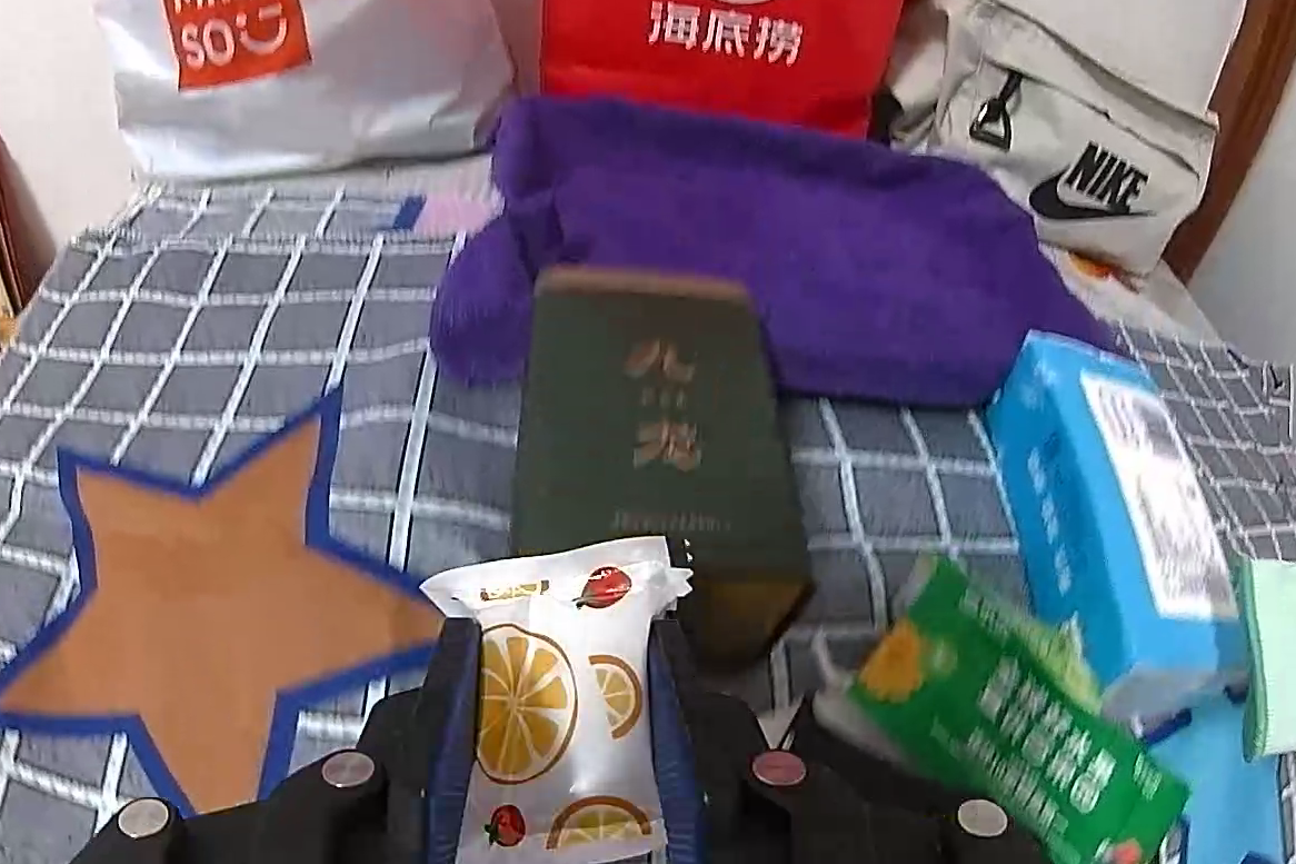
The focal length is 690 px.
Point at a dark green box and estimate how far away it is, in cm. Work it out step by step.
Pixel: (660, 440)
Endpoints: (516, 458), (796, 481)
Span in pixels = sqrt((796 - 516)^2 + (481 - 458)^2) = 281 px
Real span ≈ 7.7 cm
Distance from the camera = focal length * real span / span in pixels = 690 * 7.7 / 281 = 18.9 cm
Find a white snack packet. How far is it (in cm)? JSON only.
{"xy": [560, 696], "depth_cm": 11.8}
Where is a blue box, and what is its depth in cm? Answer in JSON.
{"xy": [1116, 507], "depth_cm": 18.9}
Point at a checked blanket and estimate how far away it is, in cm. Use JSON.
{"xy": [127, 318], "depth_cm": 28.6}
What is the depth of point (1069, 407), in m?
0.219
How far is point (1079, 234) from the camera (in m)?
0.397
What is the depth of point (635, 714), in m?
0.116
